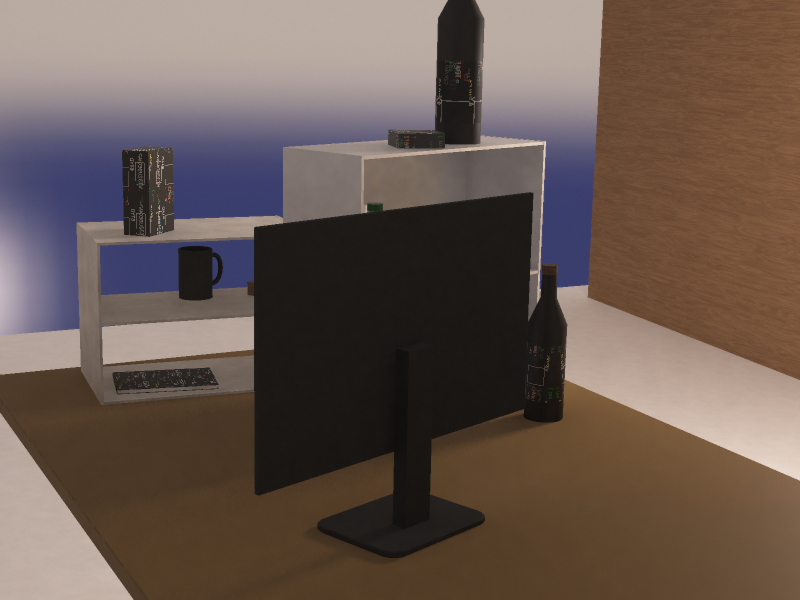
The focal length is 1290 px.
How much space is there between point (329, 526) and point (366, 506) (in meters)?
0.100

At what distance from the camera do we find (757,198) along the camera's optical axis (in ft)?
20.857

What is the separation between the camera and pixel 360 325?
180.2cm

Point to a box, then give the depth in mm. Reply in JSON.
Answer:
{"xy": [148, 190], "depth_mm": 2521}

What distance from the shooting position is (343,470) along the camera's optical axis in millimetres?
2178

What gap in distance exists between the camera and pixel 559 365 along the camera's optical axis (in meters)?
2.455

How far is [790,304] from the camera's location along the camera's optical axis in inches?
242.89

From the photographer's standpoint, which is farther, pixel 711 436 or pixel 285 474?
pixel 711 436

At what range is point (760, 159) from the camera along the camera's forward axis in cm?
631.8

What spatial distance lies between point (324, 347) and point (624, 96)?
19.626 feet

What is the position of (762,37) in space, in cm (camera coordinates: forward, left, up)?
(625.1, -176.0, 127.5)

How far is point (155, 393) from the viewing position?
101.98 inches

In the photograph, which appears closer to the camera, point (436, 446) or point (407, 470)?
point (407, 470)

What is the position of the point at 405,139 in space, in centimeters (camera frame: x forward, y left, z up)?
(232.0, -1.0, 28.9)

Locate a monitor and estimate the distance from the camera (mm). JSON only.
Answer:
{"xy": [388, 352], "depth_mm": 1855}

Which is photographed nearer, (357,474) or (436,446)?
(357,474)

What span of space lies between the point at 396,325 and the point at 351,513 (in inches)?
12.31

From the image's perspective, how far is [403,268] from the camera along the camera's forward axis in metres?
1.851

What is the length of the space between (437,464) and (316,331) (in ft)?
1.853
